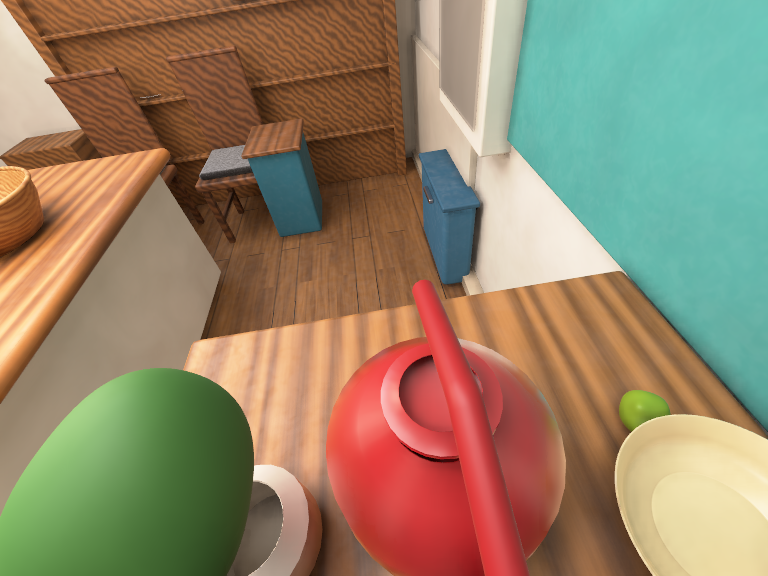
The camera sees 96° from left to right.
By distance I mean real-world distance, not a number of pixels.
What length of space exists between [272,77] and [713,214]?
2.71 m

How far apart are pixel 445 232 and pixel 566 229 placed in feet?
2.71

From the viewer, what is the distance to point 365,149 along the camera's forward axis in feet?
9.56

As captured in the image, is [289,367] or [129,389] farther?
[289,367]

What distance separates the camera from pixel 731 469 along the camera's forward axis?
474 mm

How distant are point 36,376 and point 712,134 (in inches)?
66.64

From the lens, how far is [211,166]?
7.627 feet

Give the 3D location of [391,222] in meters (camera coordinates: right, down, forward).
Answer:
(0.057, -0.495, 2.596)

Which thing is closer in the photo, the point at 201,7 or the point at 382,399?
the point at 382,399

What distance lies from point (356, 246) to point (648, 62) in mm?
1952

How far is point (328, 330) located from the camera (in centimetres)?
73.8

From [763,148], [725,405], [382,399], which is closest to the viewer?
[382,399]

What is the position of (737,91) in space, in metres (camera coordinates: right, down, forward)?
(0.496, -0.276, 0.482)

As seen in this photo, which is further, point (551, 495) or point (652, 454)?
point (652, 454)

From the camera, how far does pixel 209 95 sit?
2310 mm

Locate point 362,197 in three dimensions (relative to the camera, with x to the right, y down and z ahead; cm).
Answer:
(-18.0, -76.0, 288.3)

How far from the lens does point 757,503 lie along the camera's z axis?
0.45 meters

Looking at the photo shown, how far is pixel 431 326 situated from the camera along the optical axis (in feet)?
0.86

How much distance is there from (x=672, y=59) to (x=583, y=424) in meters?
0.62

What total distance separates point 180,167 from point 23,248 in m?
1.84

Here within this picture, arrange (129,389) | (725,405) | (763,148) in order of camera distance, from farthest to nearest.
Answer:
1. (725,405)
2. (763,148)
3. (129,389)

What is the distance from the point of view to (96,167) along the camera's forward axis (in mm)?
1687

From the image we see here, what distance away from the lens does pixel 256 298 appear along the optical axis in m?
2.20
